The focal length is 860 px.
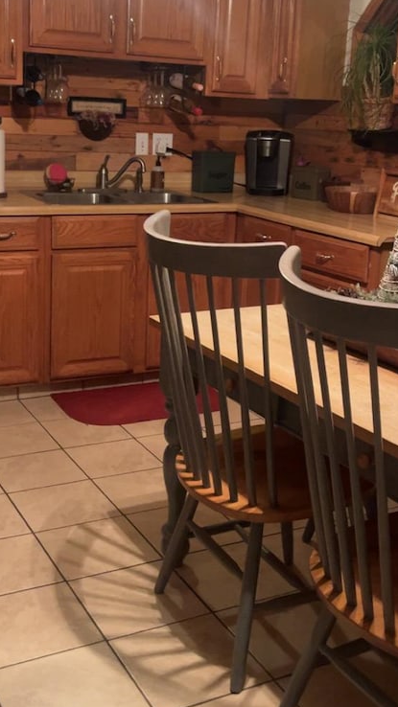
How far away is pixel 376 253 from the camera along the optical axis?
334 cm

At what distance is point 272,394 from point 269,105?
10.1 ft

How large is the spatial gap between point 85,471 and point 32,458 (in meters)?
0.24

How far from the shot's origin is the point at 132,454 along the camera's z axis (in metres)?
3.32

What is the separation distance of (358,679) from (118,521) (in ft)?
4.00

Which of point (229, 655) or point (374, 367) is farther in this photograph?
point (229, 655)

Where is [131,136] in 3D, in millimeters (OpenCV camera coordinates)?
(-349, -1128, 4398)

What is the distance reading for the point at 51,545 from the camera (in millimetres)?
2647

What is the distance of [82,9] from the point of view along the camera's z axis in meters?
3.81

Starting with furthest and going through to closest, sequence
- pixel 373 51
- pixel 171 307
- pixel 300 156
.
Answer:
pixel 300 156
pixel 373 51
pixel 171 307

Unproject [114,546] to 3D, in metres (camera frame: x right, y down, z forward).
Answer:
(-0.26, 0.59, 2.64)

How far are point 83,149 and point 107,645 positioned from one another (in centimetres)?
276

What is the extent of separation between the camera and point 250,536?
201 centimetres

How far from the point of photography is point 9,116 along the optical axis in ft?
13.4

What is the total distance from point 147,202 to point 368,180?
1.12 metres

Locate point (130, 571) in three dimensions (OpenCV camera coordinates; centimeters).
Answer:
(-20, 63, 252)

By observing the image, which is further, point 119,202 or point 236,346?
point 119,202

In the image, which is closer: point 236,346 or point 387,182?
point 236,346

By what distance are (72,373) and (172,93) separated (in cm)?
159

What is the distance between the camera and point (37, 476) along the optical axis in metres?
3.10

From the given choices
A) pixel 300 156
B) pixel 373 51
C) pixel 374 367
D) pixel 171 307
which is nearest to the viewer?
pixel 374 367

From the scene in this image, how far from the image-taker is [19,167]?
4156mm

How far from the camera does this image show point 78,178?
430cm
